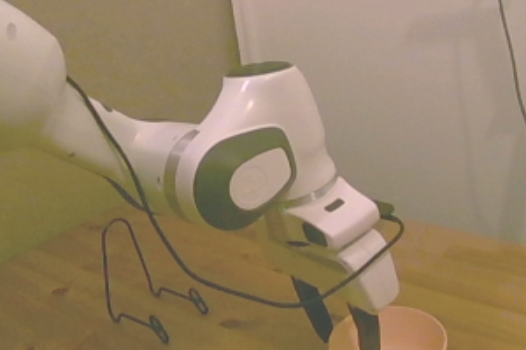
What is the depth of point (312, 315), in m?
0.79
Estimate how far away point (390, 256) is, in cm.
66.5
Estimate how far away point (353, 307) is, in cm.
70.7
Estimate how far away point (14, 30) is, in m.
0.47
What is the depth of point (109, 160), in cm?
65.2
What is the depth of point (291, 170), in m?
0.64
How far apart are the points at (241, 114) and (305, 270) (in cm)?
21.6
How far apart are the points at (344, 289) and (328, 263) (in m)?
0.03
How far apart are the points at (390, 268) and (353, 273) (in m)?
0.04
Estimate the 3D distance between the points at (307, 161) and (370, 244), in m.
0.10
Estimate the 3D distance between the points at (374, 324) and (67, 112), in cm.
38.0
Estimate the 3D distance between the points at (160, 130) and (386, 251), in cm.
25.1
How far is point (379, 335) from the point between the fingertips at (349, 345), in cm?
6.3
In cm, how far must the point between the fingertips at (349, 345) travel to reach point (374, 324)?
7.6
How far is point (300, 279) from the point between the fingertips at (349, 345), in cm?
9.3
